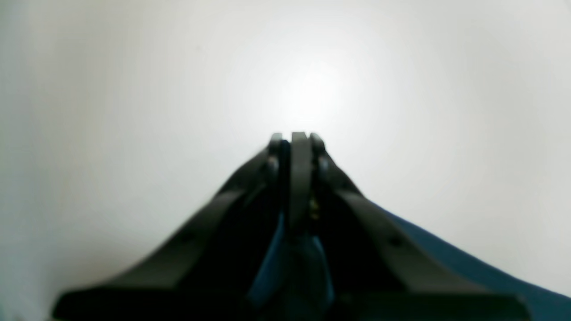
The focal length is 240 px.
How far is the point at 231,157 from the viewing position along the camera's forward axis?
0.123 m

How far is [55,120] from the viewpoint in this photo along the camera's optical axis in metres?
0.118

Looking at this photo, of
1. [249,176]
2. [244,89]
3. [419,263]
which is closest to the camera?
[419,263]

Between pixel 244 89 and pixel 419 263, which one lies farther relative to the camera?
pixel 244 89

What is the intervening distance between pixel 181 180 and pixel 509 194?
0.180 meters

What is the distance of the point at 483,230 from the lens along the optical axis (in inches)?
5.20

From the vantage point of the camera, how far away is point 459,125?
0.138m

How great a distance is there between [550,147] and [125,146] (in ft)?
0.793

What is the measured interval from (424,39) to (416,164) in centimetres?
7.6

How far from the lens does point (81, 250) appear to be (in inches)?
4.39

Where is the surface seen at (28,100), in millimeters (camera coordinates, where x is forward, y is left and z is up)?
(117, 130, 31)

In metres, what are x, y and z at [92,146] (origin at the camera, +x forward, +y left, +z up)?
(0.118, 0.097, 0.008)

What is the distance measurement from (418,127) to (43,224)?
195mm

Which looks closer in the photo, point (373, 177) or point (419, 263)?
point (419, 263)

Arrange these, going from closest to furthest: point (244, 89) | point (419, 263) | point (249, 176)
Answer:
1. point (419, 263)
2. point (249, 176)
3. point (244, 89)

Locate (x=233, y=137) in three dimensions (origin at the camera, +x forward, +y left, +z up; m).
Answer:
(0.124, 0.029, 0.013)

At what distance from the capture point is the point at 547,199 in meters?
0.140

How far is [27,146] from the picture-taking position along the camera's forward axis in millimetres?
115

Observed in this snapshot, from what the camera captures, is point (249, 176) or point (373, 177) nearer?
point (249, 176)

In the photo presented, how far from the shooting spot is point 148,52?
0.125 meters

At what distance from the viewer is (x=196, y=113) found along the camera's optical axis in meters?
0.124

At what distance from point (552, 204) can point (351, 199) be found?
5.81 inches

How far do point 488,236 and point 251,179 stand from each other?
135 millimetres
